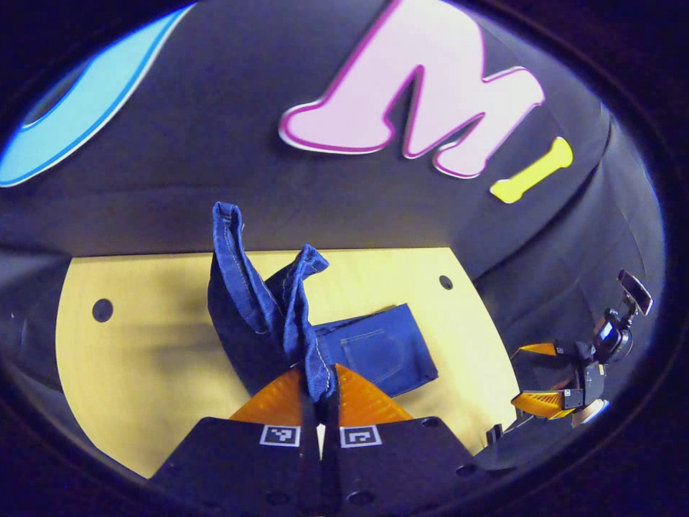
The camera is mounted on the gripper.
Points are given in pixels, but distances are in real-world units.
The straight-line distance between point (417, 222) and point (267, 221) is 288 millimetres.
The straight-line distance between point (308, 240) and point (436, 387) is 435 millimetres.
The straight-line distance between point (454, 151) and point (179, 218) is 370 millimetres.
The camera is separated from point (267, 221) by 304 millimetres.
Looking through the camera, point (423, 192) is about 328 millimetres away.
